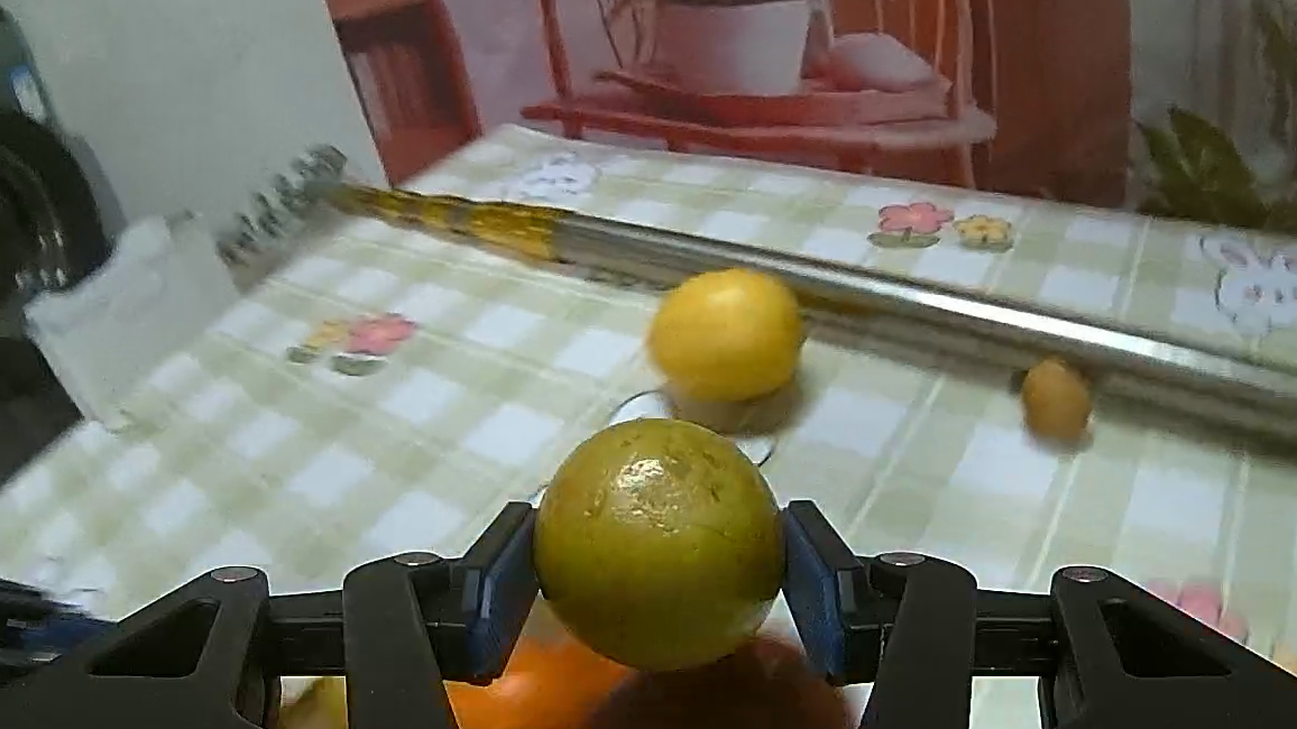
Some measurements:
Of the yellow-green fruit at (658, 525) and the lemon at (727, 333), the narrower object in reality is the yellow-green fruit.
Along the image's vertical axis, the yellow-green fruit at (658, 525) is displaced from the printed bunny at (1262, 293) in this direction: down.
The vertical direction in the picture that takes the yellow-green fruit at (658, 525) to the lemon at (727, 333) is up.
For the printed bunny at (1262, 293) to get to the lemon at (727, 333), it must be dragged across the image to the left.
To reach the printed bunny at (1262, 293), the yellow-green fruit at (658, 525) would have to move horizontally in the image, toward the right.
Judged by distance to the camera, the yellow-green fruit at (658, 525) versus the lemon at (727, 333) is closer.
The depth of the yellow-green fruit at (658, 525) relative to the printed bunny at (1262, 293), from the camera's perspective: closer.
